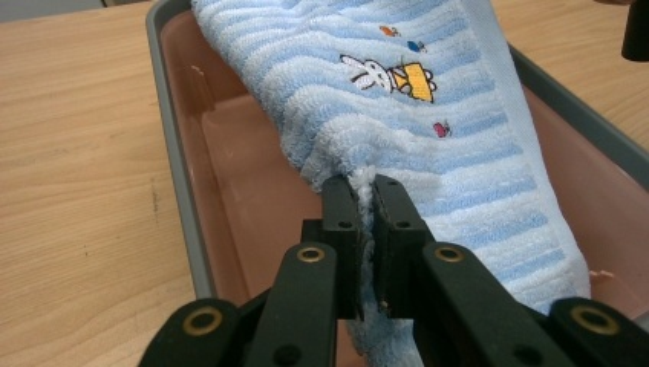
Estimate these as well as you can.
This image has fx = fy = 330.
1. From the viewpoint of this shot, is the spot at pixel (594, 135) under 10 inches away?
yes
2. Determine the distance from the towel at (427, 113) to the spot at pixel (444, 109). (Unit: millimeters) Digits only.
10
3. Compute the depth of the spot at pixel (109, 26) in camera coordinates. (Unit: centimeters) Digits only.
34.6
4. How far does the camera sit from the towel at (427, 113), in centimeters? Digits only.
14.7
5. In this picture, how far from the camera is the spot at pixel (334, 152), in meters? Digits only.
0.106
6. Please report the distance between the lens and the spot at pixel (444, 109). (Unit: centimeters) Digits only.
15.1
